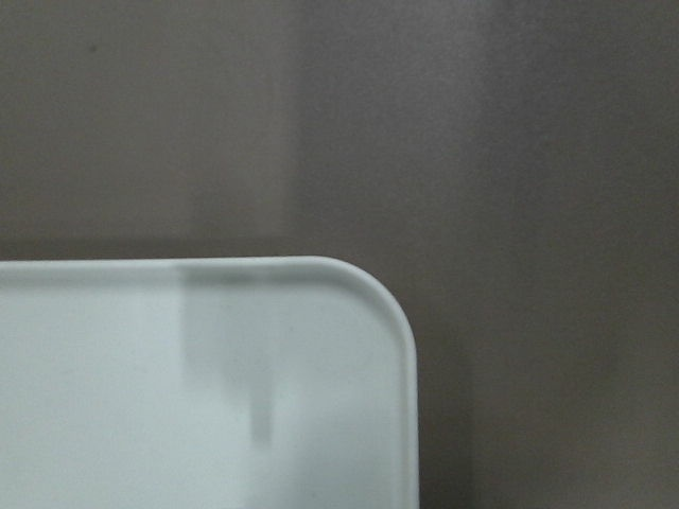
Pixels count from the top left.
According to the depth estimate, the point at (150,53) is 18.3 centimetres from the camera.
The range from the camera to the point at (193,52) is 18.0 centimetres.
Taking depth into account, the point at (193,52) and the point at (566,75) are 13.0 centimetres apart.
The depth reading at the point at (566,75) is 16.0 centimetres.
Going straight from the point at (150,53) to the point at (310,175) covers 7.7 centimetres.
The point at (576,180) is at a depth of 16.0 centimetres.
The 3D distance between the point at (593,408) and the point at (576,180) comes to 7.5 centimetres.
